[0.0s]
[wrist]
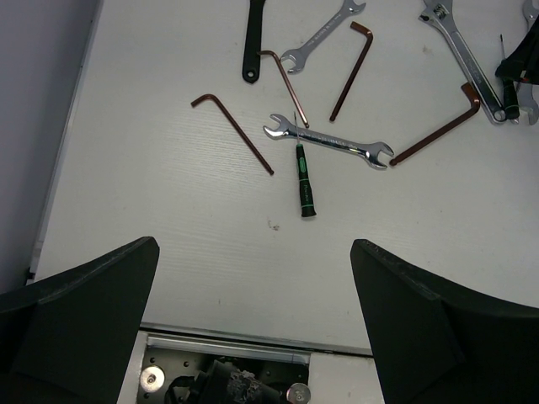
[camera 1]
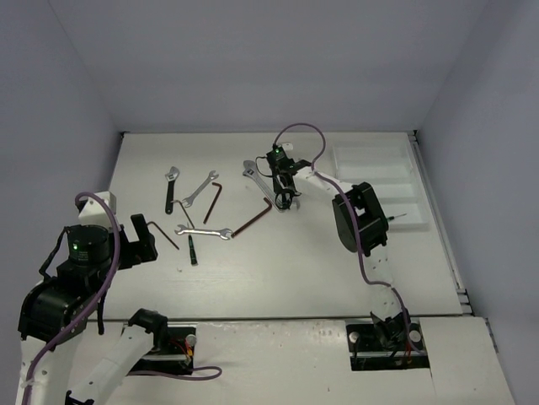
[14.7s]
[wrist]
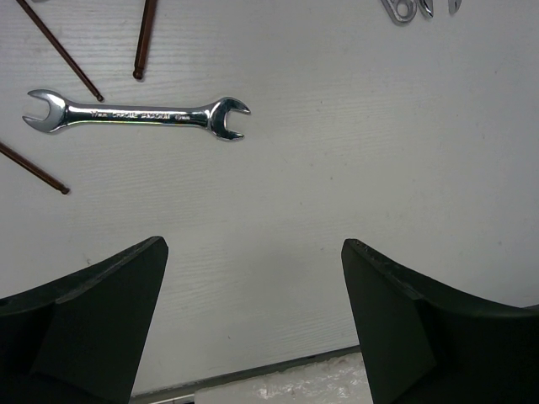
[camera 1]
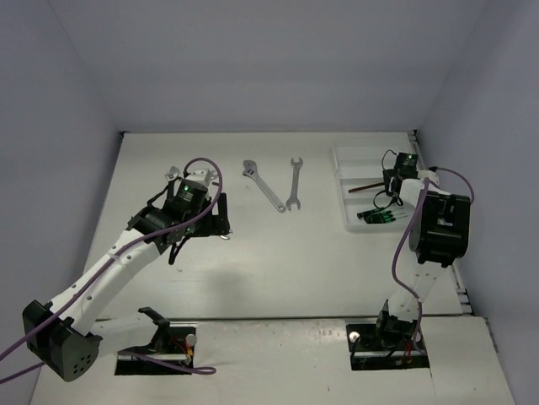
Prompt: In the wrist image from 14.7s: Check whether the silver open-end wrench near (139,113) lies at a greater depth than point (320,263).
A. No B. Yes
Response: A. No

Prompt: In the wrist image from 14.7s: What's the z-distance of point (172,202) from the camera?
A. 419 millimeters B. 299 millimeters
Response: B. 299 millimeters

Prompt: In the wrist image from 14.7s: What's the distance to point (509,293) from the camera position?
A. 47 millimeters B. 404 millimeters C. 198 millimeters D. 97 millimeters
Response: B. 404 millimeters

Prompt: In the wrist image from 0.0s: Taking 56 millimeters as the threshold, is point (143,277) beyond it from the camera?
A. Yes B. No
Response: A. Yes

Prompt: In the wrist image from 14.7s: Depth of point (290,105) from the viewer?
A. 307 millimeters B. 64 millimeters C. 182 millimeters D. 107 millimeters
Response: A. 307 millimeters

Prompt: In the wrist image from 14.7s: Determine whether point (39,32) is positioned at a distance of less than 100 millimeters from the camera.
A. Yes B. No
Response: B. No

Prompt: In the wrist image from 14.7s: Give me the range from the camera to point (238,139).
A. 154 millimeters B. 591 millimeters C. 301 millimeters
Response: C. 301 millimeters

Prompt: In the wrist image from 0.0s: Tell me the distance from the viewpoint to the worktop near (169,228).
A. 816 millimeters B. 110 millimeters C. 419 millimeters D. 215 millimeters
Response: C. 419 millimeters

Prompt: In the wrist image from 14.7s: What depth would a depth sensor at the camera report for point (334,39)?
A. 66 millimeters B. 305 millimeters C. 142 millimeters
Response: B. 305 millimeters

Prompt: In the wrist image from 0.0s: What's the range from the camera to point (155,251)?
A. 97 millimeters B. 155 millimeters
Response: B. 155 millimeters

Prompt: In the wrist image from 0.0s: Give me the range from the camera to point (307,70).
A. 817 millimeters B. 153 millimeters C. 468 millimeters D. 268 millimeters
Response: C. 468 millimeters

